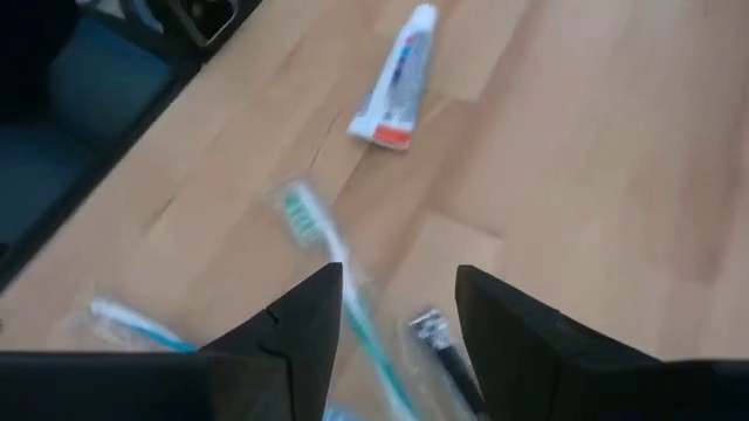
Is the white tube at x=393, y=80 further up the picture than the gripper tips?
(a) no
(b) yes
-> b
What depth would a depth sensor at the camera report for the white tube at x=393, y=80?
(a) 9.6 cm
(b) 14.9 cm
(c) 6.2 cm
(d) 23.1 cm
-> d
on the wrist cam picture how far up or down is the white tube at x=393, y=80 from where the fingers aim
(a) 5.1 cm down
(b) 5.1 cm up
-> b
